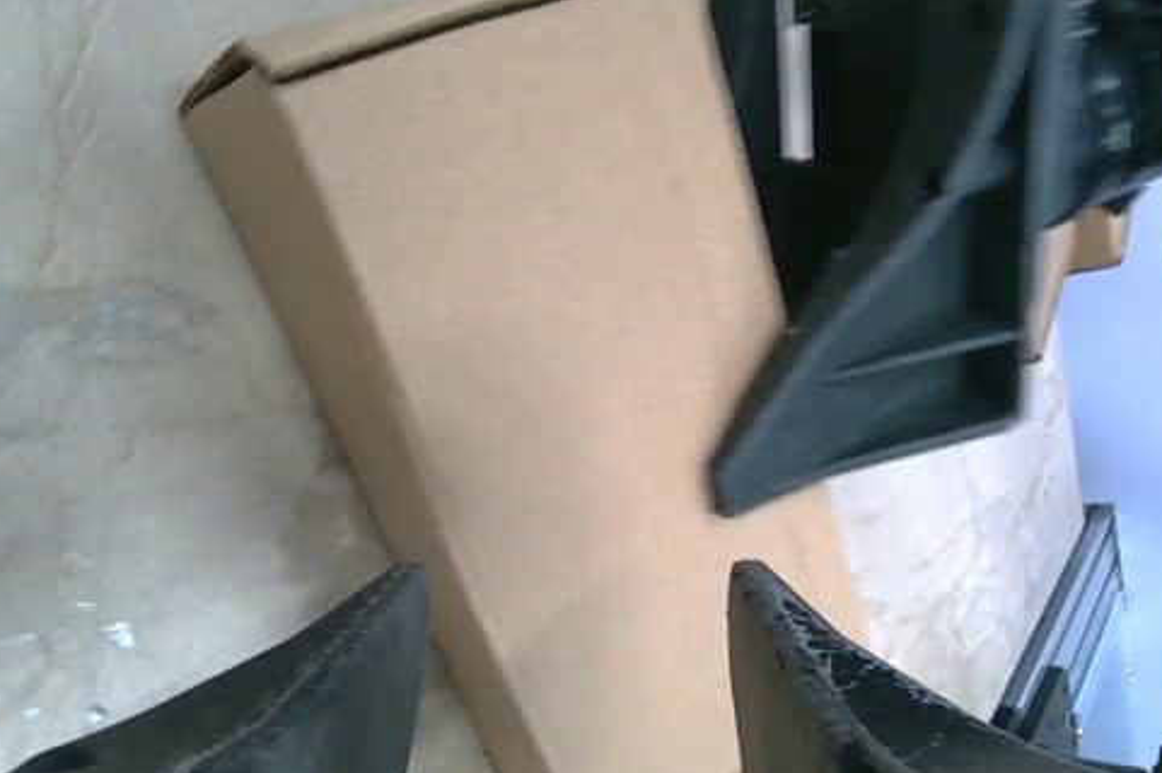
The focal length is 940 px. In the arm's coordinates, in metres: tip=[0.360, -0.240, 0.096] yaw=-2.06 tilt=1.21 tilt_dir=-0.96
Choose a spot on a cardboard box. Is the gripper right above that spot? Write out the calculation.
Cardboard box: at (486, 189)
Spot straight below the gripper: (303, 580)
Offset right in the picture ~ -0.002 m
Offset up in the picture ~ 0.070 m
Picture right, in the arm's axes = (cos(yaw), sin(yaw)) = (cos(-2.06), sin(-2.06)) = (-0.470, -0.883)
Picture up, in the arm's axes = (-sin(yaw), cos(yaw)) = (0.883, -0.470)
Move = offset right * picture right + offset up * picture up = -0.002 * (-0.470, -0.883) + 0.070 * (0.883, -0.470) = (0.063, -0.031) m
New position = tip + move = (0.360, -0.240) + (0.063, -0.031) = (0.423, -0.271) m
Length of the move = sqrt(0.063**2 + (-0.031)**2) = 0.070 m
Lined up (within 0.02 m)? 0.070 >= 0.02, so no
